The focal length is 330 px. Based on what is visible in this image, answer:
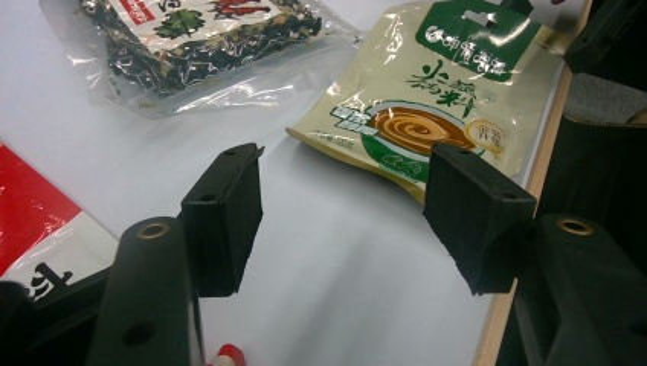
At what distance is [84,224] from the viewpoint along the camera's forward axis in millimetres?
157

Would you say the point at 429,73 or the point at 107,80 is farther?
the point at 429,73

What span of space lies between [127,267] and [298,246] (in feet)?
0.340

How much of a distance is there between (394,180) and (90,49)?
0.199m

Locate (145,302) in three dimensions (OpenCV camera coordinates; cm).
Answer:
(-3.0, 2.0, 5.5)

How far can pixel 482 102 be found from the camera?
0.703ft

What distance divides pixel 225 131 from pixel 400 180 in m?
0.105

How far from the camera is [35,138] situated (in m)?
0.183

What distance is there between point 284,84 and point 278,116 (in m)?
0.024

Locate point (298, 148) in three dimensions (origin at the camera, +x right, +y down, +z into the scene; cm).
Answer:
(-1.5, -2.0, 19.5)

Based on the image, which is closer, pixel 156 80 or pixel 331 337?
pixel 331 337

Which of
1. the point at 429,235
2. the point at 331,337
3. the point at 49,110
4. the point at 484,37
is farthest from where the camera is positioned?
the point at 484,37

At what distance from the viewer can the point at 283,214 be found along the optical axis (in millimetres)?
171

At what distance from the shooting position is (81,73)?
8.34 inches

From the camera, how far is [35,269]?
14.3cm

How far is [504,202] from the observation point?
7.4 centimetres

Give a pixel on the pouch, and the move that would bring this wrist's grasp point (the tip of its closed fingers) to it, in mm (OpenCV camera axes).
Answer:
[426, 98], offset (59, -48, 99)

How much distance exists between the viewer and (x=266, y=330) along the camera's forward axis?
0.463 feet
